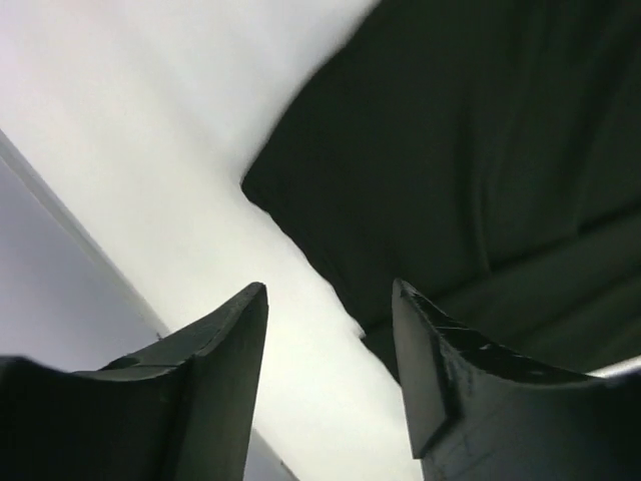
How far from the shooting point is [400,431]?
1.208 ft

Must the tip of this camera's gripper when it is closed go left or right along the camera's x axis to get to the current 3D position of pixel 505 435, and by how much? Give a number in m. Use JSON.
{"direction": "right", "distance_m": 0.025}

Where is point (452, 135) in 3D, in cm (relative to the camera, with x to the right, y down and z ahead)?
(8.4, -7.0, 26.0)

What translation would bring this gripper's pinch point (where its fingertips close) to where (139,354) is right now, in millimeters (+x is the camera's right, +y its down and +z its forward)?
(-40, 5, -67)

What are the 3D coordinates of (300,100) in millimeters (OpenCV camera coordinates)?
(-17, -97, 271)

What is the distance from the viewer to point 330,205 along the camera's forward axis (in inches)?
11.52

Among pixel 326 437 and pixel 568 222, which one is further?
pixel 326 437

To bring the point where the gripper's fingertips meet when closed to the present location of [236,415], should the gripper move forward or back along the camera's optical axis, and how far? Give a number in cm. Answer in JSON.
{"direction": "back", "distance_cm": 4.7}

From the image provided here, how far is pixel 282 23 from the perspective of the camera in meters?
0.257

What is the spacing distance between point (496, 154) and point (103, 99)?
0.949ft

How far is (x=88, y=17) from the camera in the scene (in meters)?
0.274

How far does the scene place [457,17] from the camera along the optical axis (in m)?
0.236

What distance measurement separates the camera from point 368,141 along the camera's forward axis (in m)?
0.272

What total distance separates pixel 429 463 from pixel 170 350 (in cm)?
6.6

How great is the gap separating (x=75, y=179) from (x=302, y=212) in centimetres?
19.5

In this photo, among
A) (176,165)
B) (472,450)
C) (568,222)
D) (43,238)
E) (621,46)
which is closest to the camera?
(472,450)

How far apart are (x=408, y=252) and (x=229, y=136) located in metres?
0.159

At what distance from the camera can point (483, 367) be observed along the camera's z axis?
7.1 cm

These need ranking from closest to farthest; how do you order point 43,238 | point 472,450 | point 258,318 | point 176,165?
1. point 472,450
2. point 258,318
3. point 176,165
4. point 43,238

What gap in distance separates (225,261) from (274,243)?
4.7 cm

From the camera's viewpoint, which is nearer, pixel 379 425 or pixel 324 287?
pixel 324 287

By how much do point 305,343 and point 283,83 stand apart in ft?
0.703

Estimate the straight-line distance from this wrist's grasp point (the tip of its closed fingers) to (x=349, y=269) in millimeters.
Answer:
161

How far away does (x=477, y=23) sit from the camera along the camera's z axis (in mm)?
236

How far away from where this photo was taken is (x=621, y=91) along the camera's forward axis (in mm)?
237

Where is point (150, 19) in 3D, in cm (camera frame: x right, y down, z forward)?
(-12.1, -15.4, 26.9)

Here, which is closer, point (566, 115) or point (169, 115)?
point (566, 115)
